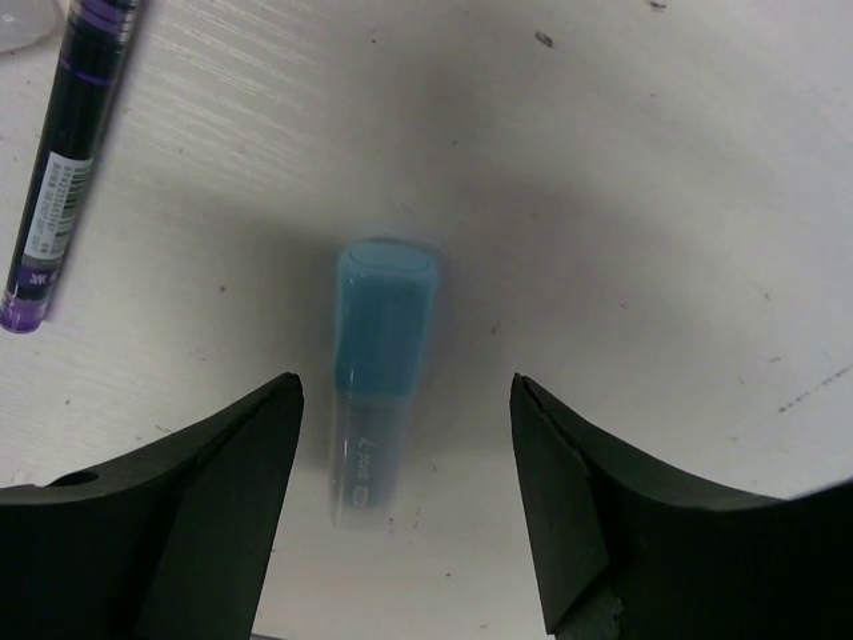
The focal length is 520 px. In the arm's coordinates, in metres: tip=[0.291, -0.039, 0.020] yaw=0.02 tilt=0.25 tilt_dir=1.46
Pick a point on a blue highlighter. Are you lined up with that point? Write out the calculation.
Blue highlighter: at (384, 360)
Going straight down, the gripper lands at: (404, 385)
Gap right in the image ~ -0.005 m
Gap up in the image ~ 0.014 m
Image right, in the arm's axes = (cos(yaw), sin(yaw)) = (cos(0.02), sin(0.02)) = (1.000, 0.020)
Image up, in the arm's axes = (-sin(yaw), cos(yaw)) = (-0.020, 1.000)
Move = gap right * image right + gap up * image up = -0.005 * (1.000, 0.020) + 0.014 * (-0.020, 1.000) = (-0.005, 0.014) m
Goal = tip + move = (0.291, -0.039) + (-0.005, 0.014) = (0.286, -0.025) m
Distance to move = sqrt((-0.005)**2 + 0.014**2) = 0.015 m
Lined up (within 0.02 m)? 0.015 < 0.02, so yes
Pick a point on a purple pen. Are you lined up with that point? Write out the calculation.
Purple pen: at (67, 147)
Going straight down, the gripper lands at: (404, 385)
Gap right in the image ~ -0.069 m
Gap up in the image ~ 0.068 m
Image right, in the arm's axes = (cos(yaw), sin(yaw)) = (cos(0.02), sin(0.02)) = (1.000, 0.020)
Image up, in the arm's axes = (-sin(yaw), cos(yaw)) = (-0.020, 1.000)
Move = gap right * image right + gap up * image up = -0.069 * (1.000, 0.020) + 0.068 * (-0.020, 1.000) = (-0.070, 0.067) m
Goal = tip + move = (0.291, -0.039) + (-0.070, 0.067) = (0.221, 0.028) m
Distance to move = sqrt((-0.070)**2 + 0.067**2) = 0.097 m
Lined up (within 0.02 m)? 0.097 >= 0.02, so no
